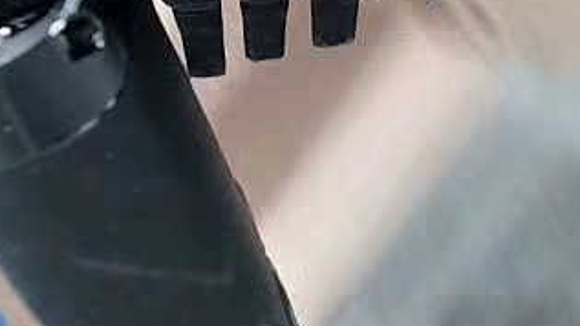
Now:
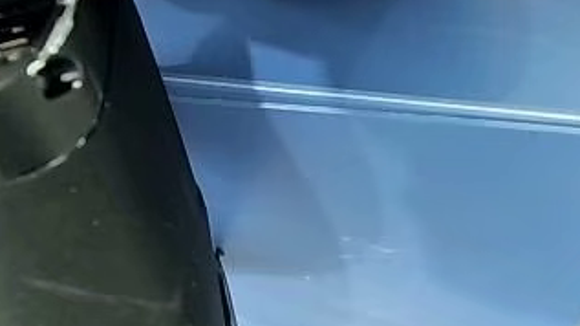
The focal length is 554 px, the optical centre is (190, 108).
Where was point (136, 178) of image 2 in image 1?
on the gripper
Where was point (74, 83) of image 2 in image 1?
moved
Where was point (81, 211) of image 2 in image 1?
on the gripper
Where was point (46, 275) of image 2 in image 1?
on the gripper
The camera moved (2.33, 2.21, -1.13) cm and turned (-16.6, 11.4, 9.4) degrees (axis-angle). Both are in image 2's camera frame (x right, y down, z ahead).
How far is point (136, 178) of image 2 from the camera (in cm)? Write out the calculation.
Same point in image 1: it moves with the camera, so can't triangulate
Depth by eye: about 6.6 cm
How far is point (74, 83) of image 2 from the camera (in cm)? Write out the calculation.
Same point in image 1: it moved, so can't triangulate
Depth by eye: about 5.8 cm
